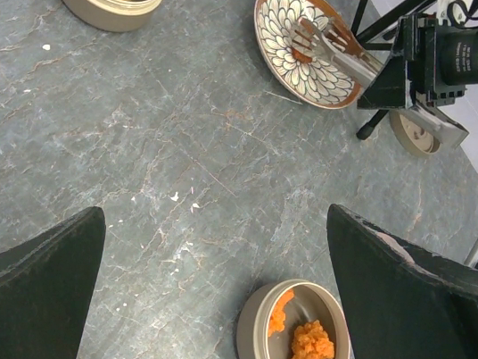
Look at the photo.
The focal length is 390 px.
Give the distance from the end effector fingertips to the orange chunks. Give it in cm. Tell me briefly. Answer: Measured at the fingertips, my distance to the orange chunks is 31.8cm.
